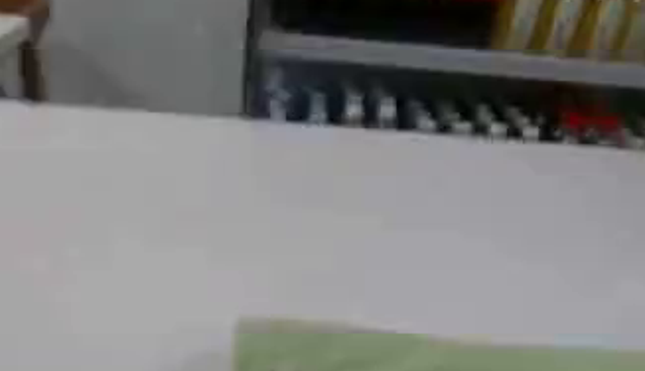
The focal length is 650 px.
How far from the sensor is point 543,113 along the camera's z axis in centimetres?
149.2

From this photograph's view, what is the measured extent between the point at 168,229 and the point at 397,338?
0.498 feet

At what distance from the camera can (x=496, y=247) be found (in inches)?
16.08

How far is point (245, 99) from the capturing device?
3.976 feet

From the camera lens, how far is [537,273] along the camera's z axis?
386 millimetres

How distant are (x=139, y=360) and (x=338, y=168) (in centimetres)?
26.2

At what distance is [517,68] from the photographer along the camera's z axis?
1.305 meters

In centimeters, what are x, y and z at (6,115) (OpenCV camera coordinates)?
(-26.3, -5.9, 52.3)

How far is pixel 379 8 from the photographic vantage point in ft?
4.271

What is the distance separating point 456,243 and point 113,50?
1.619m

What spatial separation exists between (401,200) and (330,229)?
7.5 centimetres

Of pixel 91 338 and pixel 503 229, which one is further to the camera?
pixel 503 229

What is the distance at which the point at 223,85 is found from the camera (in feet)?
6.122

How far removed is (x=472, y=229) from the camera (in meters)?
0.428

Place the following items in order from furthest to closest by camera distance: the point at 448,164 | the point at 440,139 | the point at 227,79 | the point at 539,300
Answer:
the point at 227,79
the point at 440,139
the point at 448,164
the point at 539,300

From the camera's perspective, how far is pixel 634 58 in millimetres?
1353

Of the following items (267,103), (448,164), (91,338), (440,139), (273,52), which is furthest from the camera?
(267,103)

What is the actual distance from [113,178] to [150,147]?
6.3 cm

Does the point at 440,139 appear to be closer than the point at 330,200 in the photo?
No

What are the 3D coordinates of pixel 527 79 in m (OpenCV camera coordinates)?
(0.448, -0.229, 1.551)

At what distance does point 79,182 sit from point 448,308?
25.0cm

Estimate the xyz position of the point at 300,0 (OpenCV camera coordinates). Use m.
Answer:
(-0.046, -0.345, 1.282)

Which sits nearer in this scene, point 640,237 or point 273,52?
point 640,237
